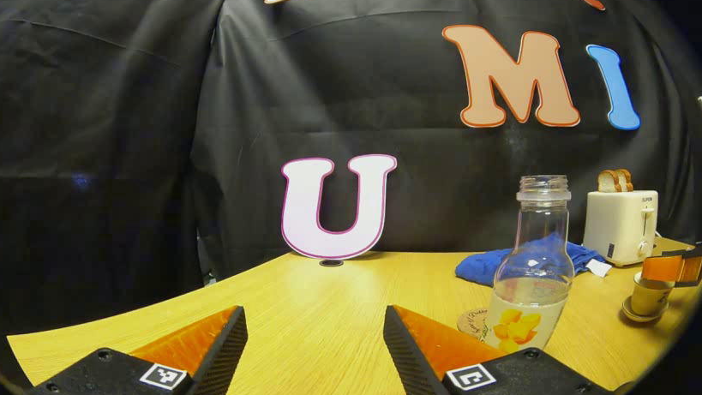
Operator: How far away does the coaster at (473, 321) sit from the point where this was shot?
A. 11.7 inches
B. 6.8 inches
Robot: A
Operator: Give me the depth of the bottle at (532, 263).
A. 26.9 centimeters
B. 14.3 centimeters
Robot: B
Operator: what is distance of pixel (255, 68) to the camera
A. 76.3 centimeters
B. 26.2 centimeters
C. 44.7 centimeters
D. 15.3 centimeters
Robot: A
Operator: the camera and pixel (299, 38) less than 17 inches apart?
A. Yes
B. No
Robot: B
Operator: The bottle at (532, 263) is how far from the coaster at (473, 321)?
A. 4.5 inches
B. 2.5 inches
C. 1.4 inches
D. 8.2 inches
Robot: D
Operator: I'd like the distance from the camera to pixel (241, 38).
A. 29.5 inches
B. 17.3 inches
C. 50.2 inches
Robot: A
